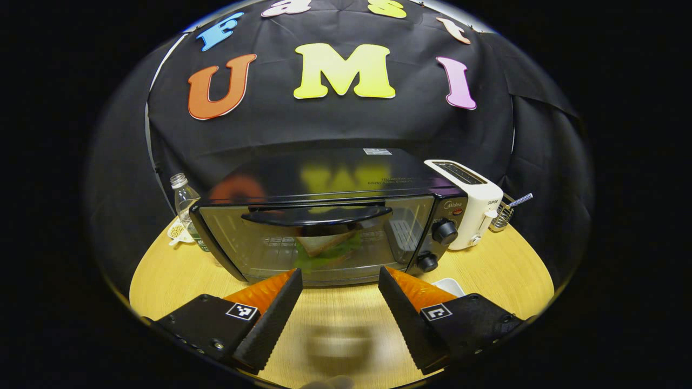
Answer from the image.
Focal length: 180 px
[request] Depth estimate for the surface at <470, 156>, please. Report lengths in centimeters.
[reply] 56.4 cm
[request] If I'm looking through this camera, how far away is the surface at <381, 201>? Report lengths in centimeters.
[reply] 15.0 cm
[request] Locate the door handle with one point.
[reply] <316, 218>
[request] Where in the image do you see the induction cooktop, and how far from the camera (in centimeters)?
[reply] Not in view
